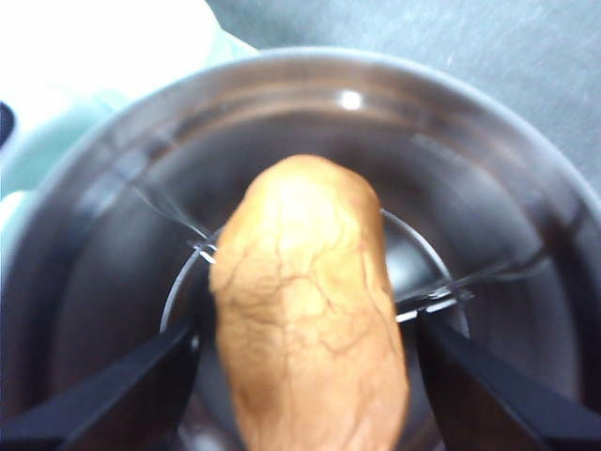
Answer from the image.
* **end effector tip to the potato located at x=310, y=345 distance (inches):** 1.0
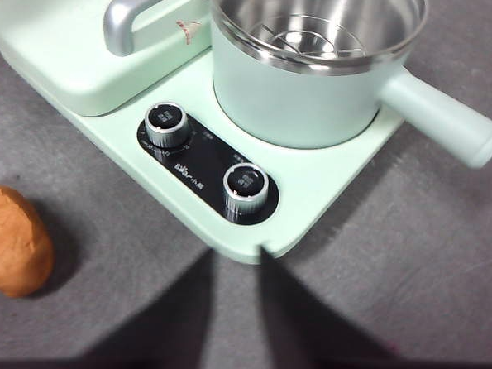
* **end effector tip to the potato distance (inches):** 8.4
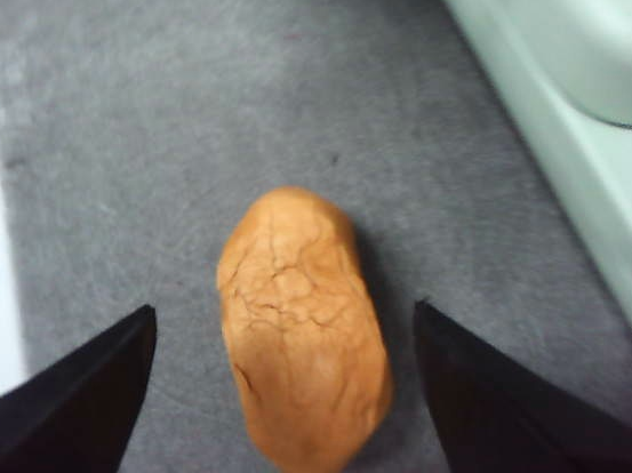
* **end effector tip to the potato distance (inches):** 1.3
